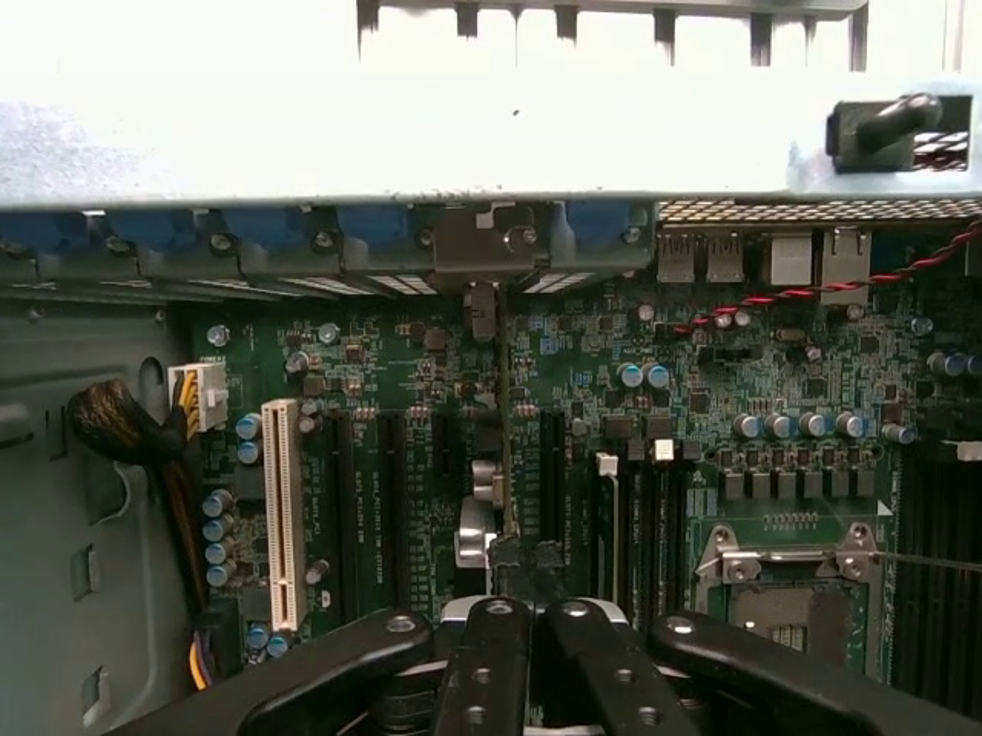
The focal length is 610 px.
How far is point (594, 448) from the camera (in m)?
0.234
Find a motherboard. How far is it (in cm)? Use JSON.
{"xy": [599, 440], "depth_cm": 23.4}
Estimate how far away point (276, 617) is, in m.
0.223
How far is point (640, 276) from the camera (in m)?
0.227
